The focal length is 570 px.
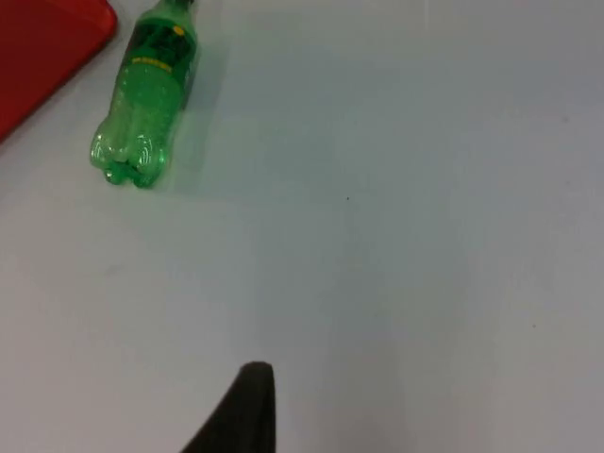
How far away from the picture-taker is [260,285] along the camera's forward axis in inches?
18.53

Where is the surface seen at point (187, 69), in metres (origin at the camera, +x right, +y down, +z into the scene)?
(-0.106, -0.162, 0.539)

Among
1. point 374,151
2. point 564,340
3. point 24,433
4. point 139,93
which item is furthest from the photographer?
point 374,151

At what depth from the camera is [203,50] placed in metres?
0.60

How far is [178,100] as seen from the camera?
0.53 metres

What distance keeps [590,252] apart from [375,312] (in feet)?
0.62

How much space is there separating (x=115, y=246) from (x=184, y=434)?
16.9cm

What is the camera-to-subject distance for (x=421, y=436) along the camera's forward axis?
41.6cm

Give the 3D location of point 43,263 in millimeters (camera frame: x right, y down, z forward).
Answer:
(-213, 17, 482)

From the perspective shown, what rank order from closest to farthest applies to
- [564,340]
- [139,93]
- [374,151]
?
[564,340] → [139,93] → [374,151]

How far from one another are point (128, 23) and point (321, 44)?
0.673ft

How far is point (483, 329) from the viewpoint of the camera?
453mm

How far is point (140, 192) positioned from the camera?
51.4 cm

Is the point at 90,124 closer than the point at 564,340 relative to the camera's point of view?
No

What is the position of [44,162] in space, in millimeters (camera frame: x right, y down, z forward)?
(-234, -73, 530)

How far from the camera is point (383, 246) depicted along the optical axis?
0.49 meters

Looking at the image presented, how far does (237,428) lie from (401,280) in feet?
1.30

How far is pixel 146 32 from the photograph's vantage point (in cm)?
52.5

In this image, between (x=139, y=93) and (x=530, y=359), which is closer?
(x=530, y=359)

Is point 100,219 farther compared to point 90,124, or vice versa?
point 90,124

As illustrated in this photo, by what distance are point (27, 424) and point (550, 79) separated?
556 millimetres

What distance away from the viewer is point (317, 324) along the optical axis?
0.46m

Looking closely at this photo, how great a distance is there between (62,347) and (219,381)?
0.411 feet
